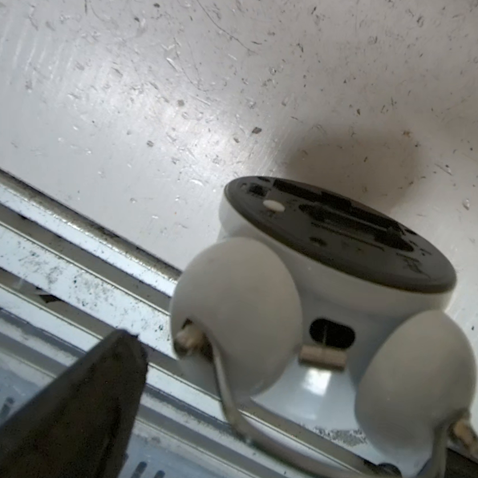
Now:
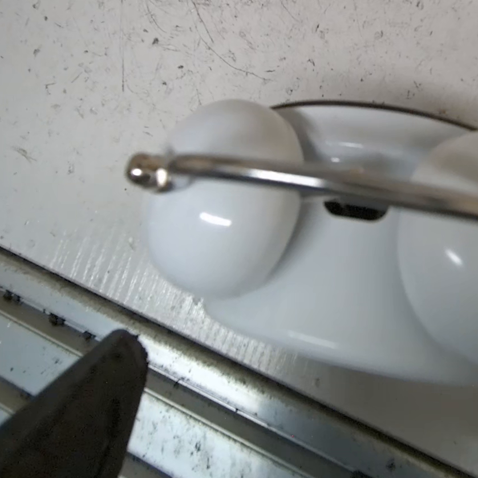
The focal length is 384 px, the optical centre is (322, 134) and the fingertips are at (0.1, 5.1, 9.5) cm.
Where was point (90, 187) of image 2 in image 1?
[54, 110]
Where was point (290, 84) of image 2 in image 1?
[274, 64]
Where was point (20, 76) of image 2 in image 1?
out of view
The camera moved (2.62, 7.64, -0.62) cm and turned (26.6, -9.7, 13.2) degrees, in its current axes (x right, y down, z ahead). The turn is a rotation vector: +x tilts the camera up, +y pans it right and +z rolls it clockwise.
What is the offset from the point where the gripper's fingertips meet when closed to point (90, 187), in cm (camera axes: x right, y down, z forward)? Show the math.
Same point in image 1: (54, 110)
Lens distortion: small
Without the rotation = (54, 110) rotated by (-26.6, 9.7, -13.2) degrees = (140, 347)
Parallax in y = 347 − 187 = 160 px
Pixels from centre = 347 − 134 = 213 px
Depth = (focal length × move down − pixels from centre × move ahead) / parallax = (384 × 7.64 − 213 × (-0.62)) / 160 = (2933.76 − (-132.06)) / 160 = 3065.82 / 160 = 19.2 cm
Right of the camera ≈ -11.7 cm
Down from the camera ≈ 2.4 cm
From the fingertips = (right, down, depth) − fingertips = (-11.7, 2.4, 19.2) − (0.1, 5.1, 9.5) = (-11.8, -2.7, 9.7) cm
Between the fingers? no
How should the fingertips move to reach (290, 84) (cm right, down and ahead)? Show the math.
Same point in image 1: (274, 64)
Lens distortion: small
Without the rotation = (274, 64) rotated by (-26.6, 9.7, -13.2) degrees = (346, 250)
Parallax in y = 250 − 84 = 166 px
Pixels from centre = 250 − 134 = 116 px
Depth = (focal length × move down − pixels from centre × move ahead) / parallax = (384 × 7.64 − 116 × (-0.62)) / 166 = (2933.76 − (-71.92)) / 166 = 3005.68 / 166 = 18.1 cm
Right of the camera ≈ -1.5 cm
Down from the camera ≈ -2.2 cm
From the fingertips = (right, down, depth) − fingertips = (-1.5, -2.2, 18.1) − (0.1, 5.1, 9.5) = (-1.6, -7.3, 8.6) cm
Between the fingers? no
